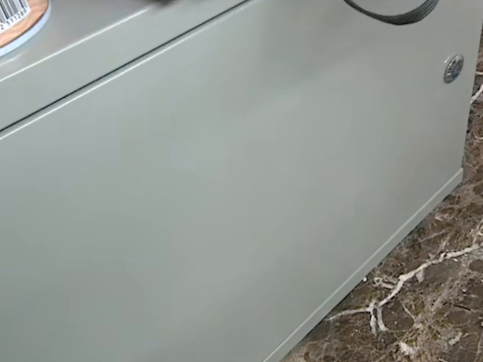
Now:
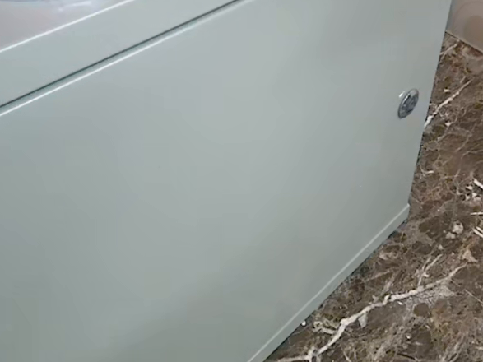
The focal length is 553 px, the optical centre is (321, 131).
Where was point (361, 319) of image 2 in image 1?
[418, 275]
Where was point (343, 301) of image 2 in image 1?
[401, 259]
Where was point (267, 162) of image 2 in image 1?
[321, 125]
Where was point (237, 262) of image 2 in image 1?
[299, 217]
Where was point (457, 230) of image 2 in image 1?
out of view
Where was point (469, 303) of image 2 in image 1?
out of view
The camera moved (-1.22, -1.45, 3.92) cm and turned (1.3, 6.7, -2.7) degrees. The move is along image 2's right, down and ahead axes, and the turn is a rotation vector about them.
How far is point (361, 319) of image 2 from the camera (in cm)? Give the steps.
In image 1: (418, 275)
Lens distortion: small, but non-square pixels can throw off triangulation
Depth by eye ~ 51.8 cm
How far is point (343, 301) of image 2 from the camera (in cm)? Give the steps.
In image 1: (401, 259)
Lens distortion: small, but non-square pixels can throw off triangulation
Depth by eye ~ 53.1 cm
